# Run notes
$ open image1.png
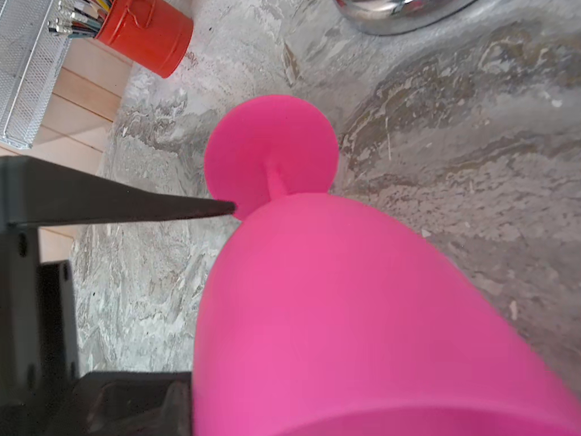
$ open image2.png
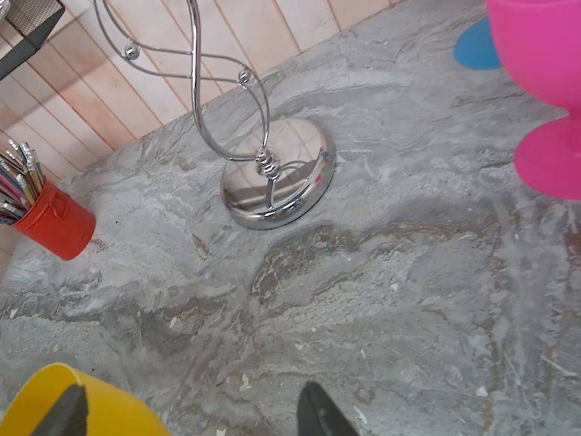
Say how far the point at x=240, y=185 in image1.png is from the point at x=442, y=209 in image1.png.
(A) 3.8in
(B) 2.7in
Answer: (A)
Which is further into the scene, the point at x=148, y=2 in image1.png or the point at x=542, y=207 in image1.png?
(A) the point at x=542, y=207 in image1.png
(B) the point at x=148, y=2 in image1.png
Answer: (B)
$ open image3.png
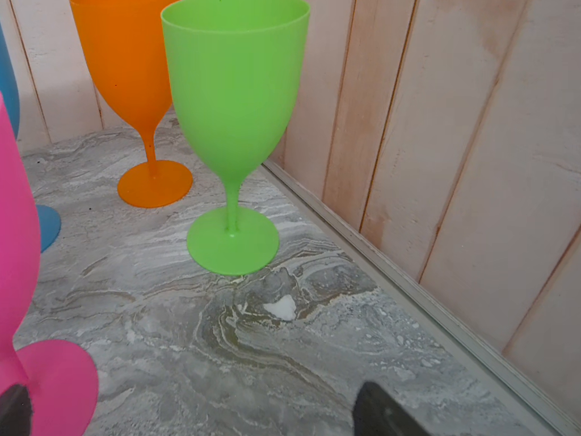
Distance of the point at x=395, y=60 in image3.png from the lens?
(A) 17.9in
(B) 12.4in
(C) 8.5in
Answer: (B)
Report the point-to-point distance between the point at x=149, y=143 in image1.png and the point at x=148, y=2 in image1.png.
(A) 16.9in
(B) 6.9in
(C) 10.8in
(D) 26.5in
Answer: (B)
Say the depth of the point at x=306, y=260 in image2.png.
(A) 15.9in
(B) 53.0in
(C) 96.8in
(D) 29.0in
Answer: (A)
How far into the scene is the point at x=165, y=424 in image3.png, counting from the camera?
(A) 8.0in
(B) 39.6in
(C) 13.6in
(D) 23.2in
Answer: (A)
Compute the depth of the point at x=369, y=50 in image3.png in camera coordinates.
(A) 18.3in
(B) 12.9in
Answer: (B)
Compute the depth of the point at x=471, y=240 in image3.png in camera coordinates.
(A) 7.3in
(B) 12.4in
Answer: (B)
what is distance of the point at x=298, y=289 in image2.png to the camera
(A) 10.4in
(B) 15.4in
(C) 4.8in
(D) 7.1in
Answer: (B)
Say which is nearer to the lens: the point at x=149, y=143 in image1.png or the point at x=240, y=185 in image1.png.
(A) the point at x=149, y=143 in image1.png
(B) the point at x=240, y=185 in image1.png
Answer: (B)
